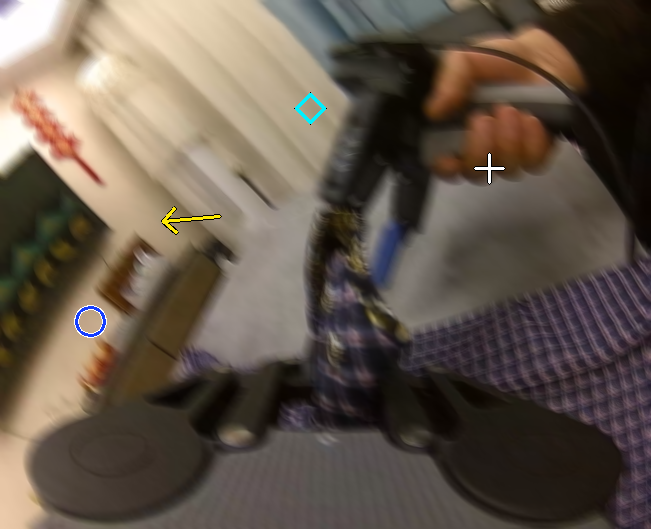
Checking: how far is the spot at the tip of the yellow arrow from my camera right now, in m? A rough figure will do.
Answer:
1.6 m
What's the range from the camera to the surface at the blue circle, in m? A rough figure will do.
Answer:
1.2 m
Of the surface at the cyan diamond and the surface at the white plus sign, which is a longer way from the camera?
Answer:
the surface at the cyan diamond
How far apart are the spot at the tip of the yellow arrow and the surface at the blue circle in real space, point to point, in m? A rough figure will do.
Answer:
0.8 m
